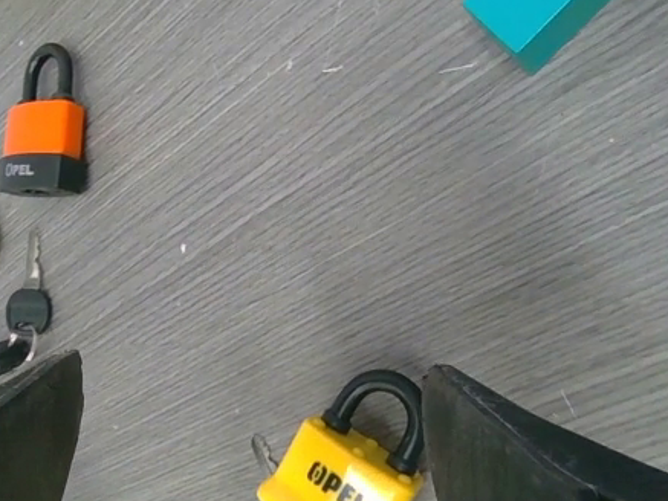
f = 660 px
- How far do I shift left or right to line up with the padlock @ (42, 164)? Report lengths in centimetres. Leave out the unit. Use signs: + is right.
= -9.6
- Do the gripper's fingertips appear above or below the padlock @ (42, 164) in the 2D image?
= below
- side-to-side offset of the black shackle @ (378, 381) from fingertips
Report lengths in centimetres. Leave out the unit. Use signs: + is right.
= 4.4
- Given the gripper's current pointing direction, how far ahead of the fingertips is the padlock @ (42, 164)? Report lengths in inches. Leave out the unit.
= 6.2
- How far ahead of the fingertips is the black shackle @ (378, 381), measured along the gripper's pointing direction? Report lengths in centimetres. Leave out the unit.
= 4.1
